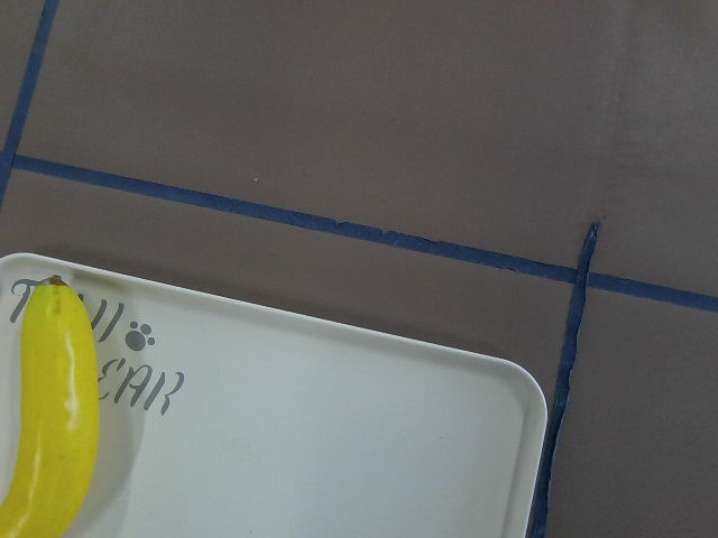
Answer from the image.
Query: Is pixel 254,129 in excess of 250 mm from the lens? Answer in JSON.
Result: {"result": true}
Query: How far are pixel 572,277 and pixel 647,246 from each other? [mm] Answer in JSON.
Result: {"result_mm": 55}
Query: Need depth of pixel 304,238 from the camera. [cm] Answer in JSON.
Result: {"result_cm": 35.4}
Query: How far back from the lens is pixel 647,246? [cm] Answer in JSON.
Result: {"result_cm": 34.8}
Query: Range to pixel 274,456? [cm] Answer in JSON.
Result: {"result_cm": 33.9}
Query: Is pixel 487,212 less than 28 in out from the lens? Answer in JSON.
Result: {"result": true}
